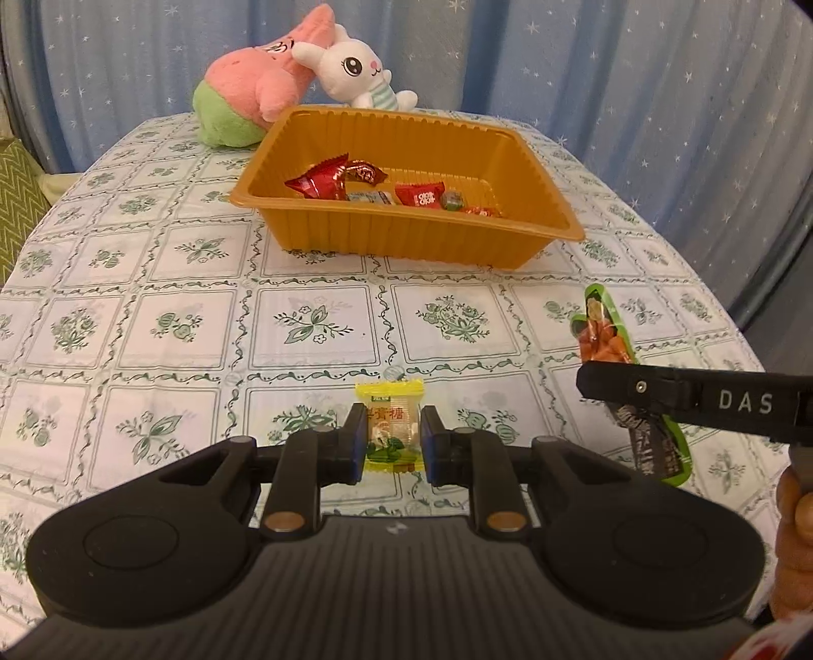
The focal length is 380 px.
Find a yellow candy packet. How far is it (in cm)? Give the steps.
Pixel: (390, 429)
Endpoints: (388, 381), (393, 472)
Size in the image = √((393 − 388)² + (472 − 381)²) = 91 px
Actual size ≈ 3.5 cm
Distance = focal length × actual size ÷ size in the image = 380 × 3.5 ÷ 91 = 14.6 cm
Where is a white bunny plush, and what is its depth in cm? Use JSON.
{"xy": [356, 71], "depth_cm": 41.2}
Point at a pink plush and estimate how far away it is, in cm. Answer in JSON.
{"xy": [254, 92], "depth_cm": 36.5}
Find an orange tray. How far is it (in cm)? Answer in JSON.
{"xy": [407, 239], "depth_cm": 28.6}
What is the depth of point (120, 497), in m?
0.055
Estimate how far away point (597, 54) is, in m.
0.595
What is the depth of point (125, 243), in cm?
28.6
